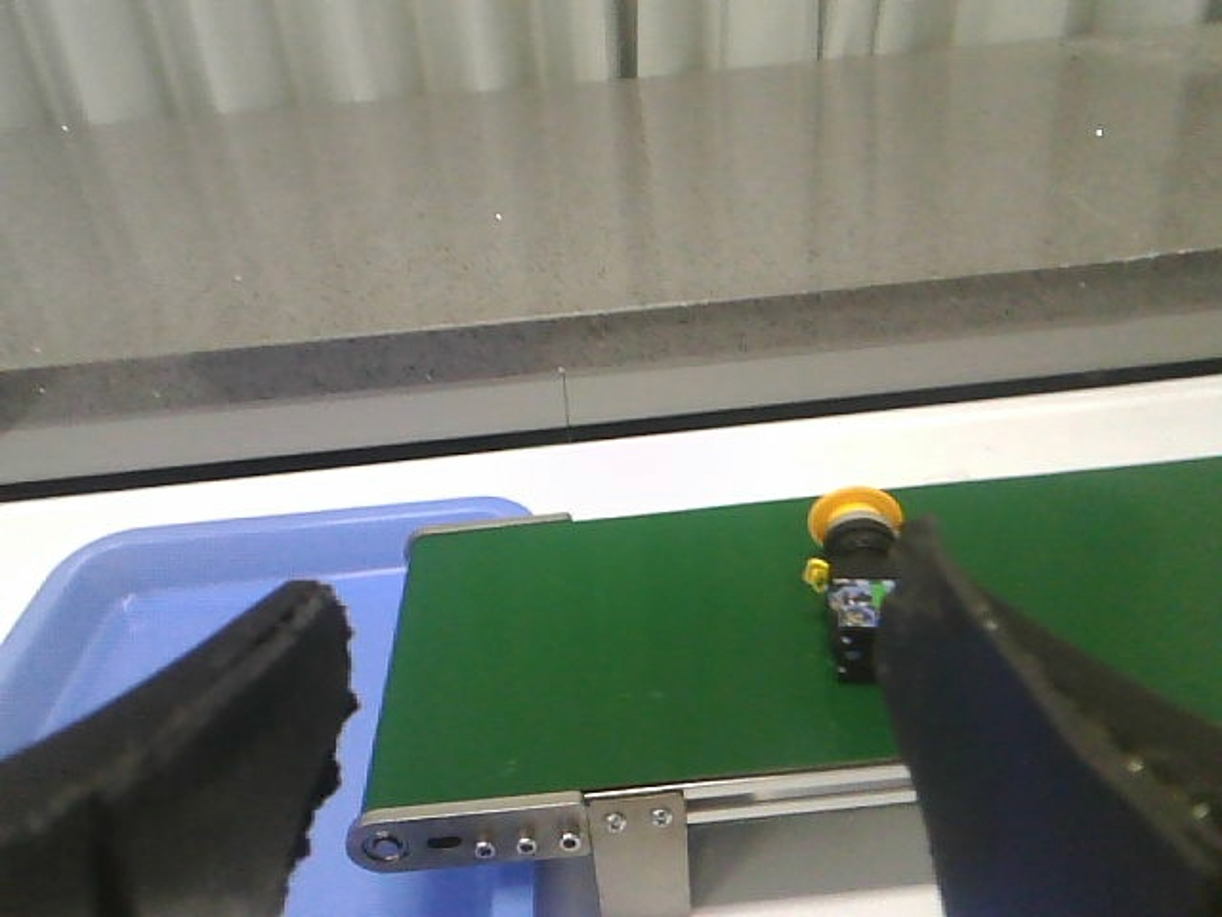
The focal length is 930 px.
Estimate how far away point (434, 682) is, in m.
0.371
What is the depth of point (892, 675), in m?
0.116
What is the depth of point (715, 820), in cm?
33.1
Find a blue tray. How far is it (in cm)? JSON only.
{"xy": [138, 597], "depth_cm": 52.4}
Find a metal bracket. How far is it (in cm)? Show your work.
Location: (638, 830)
Opposite edges: (593, 856), (685, 852)
Apparent size = √((685 − 593)² + (856 − 852)²) = 92 px
True size ≈ 3.3 cm
Depth = focal length × true size / apparent size = 930 × 3.3 / 92 = 33.4 cm
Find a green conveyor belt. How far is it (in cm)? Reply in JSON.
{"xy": [604, 654], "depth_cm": 37.6}
